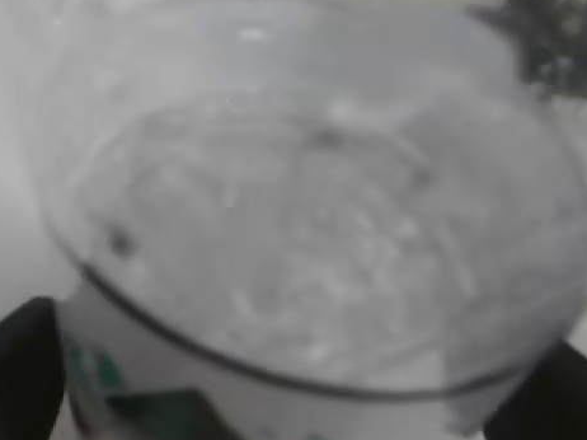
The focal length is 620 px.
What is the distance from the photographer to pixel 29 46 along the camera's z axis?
28.2 cm

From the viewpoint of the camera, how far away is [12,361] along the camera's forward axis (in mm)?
96

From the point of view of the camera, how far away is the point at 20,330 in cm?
10.1

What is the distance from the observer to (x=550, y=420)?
99 mm

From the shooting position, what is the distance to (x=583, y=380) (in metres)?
0.095

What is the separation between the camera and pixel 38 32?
0.952 ft
